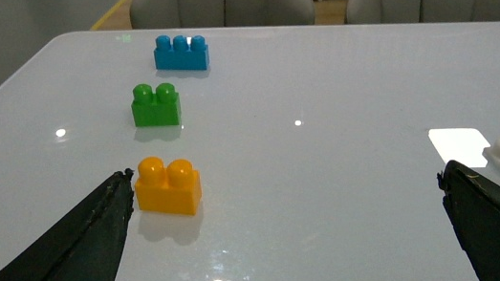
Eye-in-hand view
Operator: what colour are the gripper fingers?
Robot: The gripper fingers are black.
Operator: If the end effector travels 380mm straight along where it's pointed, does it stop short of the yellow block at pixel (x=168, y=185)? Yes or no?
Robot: No.
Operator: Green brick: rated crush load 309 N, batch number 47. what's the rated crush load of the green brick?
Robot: The green brick's rated crush load is 309 N.
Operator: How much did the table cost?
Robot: Can't tell from the photo.
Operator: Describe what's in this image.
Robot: A wrist or gripper camera view of a shiny light table with blue, green and orange toy bricks on the left, a white item at the right edge, and dark gripper fingers in the lower corners.
